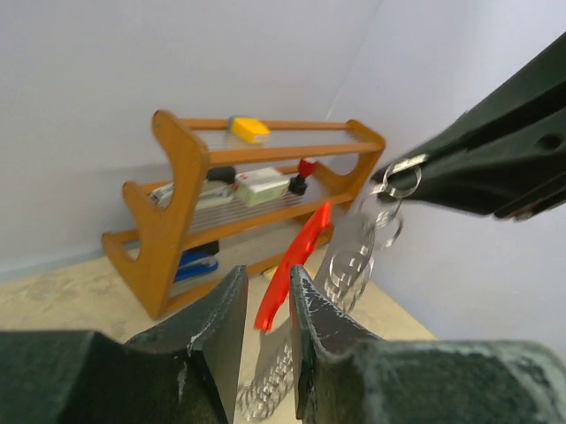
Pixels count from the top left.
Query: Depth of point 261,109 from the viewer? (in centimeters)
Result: 70.7
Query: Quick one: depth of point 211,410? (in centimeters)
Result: 7.7
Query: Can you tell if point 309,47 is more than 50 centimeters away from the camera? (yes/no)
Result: Yes.
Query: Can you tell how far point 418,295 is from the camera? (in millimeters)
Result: 811
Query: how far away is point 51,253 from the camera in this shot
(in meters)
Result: 0.555
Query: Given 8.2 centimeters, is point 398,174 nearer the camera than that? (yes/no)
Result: No.
